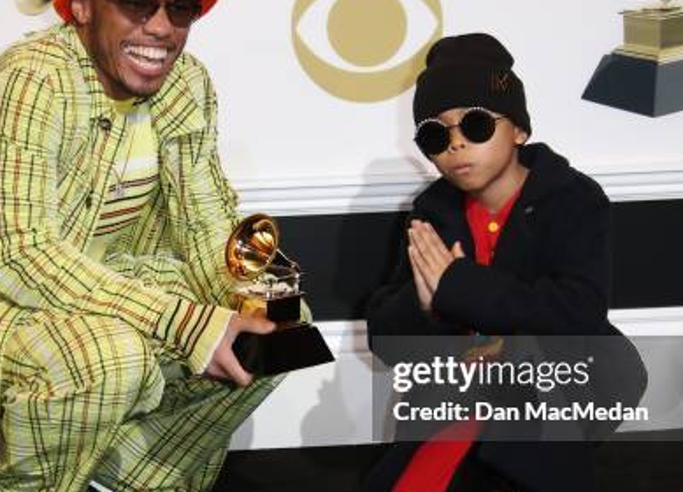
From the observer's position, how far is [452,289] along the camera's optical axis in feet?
10.3

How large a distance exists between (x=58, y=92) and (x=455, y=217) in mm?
887

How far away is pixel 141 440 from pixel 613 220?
1.44m

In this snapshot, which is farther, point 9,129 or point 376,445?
point 376,445

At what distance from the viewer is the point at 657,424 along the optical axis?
4.14 metres

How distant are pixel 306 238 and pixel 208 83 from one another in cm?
66

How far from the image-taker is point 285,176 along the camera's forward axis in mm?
3982

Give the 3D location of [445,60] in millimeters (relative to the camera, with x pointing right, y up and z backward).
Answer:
(218, 390, -3281)

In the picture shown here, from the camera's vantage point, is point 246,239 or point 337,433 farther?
point 337,433

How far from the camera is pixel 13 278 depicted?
307cm

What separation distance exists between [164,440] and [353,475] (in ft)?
1.83

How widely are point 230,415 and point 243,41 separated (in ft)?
3.26

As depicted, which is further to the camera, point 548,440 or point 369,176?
point 369,176

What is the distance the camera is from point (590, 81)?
4.07 m

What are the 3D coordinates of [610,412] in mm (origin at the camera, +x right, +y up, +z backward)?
(572, -354, -3331)

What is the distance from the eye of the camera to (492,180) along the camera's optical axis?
329cm

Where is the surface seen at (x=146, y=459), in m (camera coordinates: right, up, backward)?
(-0.45, -0.49, -3.52)

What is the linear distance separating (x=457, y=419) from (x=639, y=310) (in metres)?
0.98

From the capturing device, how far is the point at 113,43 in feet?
10.3

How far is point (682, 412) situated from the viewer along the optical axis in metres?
4.16

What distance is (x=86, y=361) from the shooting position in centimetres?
298
